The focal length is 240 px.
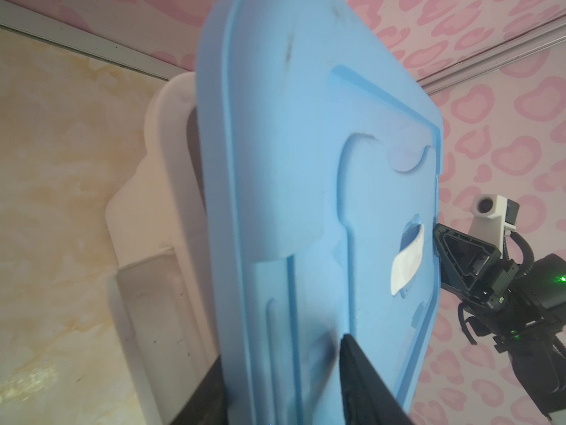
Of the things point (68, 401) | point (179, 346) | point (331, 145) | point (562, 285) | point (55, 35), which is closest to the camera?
point (331, 145)

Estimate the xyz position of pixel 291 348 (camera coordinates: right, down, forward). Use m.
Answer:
(0.003, 0.038, 0.071)

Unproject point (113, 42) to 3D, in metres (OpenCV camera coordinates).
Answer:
(-0.186, -0.175, 0.266)

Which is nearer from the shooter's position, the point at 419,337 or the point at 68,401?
the point at 68,401

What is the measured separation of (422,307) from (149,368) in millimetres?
263

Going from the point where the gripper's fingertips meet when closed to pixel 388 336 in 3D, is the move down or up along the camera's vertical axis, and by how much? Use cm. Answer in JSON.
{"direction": "down", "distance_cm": 2.8}

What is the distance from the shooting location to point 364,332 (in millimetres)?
121

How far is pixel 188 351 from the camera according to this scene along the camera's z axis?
0.123 metres

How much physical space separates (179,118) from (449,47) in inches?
20.37

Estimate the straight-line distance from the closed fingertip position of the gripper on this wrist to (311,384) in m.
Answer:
0.016

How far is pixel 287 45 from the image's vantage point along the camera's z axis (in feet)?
0.179

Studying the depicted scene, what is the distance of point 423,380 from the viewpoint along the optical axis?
61.4 cm

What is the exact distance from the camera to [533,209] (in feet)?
1.491

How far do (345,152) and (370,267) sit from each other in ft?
0.194

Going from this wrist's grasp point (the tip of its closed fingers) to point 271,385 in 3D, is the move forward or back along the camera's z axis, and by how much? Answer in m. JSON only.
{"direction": "back", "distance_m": 0.029}

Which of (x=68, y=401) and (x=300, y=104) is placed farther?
(x=68, y=401)

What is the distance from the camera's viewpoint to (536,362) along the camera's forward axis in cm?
27.9

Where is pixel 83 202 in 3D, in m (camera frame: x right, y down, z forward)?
(-0.173, -0.008, 0.213)

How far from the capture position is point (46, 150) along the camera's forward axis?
0.200 metres

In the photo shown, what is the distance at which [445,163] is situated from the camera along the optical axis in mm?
530

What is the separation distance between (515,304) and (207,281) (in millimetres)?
404

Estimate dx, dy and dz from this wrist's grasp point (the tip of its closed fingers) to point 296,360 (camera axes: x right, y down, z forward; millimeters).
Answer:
(2, -9, -22)

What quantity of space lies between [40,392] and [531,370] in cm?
49.6

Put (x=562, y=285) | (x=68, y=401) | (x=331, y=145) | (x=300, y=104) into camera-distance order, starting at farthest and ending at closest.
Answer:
(x=562, y=285), (x=68, y=401), (x=331, y=145), (x=300, y=104)

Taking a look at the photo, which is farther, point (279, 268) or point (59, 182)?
point (59, 182)

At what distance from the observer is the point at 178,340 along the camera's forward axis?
4.69 inches

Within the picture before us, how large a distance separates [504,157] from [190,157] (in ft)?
2.034
